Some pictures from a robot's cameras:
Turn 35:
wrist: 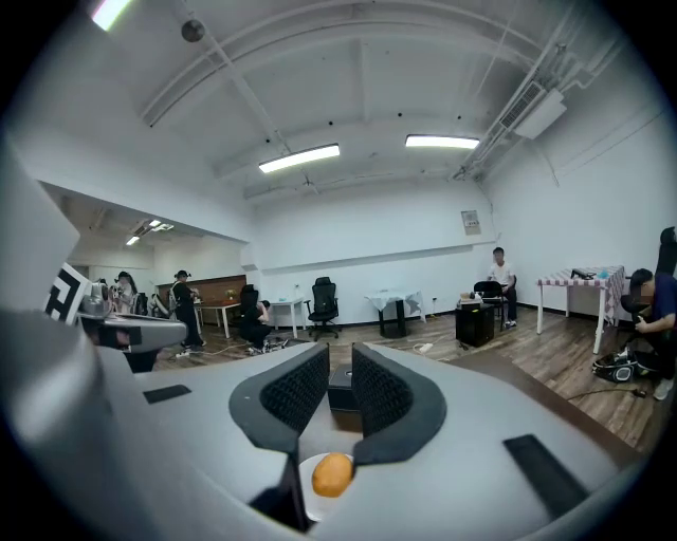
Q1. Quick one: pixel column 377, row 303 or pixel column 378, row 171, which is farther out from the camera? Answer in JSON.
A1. {"answer": "pixel column 378, row 171"}

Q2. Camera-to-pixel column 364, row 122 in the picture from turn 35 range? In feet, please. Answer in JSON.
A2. {"answer_ft": 6.8}

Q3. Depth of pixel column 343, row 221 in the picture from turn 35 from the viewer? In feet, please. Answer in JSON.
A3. {"answer_ft": 11.7}

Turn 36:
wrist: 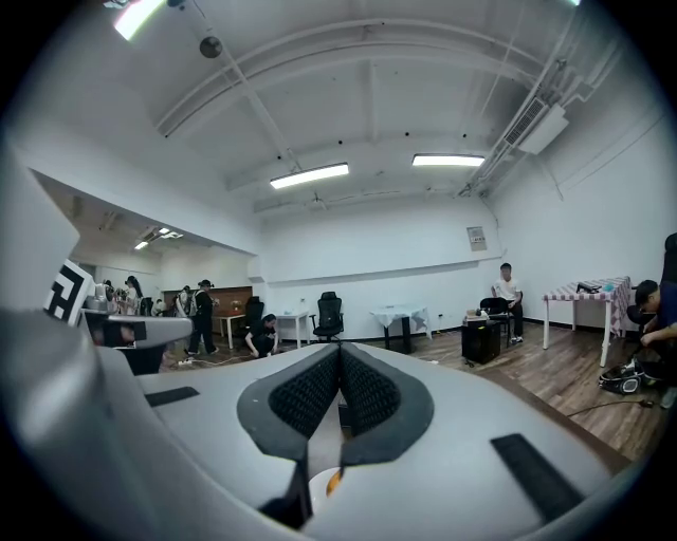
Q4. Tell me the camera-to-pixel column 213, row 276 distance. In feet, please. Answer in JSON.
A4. {"answer_ft": 14.1}

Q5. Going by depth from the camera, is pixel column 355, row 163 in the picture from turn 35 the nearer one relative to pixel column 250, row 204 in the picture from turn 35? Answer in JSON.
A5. {"answer": true}

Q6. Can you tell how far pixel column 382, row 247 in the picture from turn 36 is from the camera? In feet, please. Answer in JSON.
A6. {"answer_ft": 11.4}

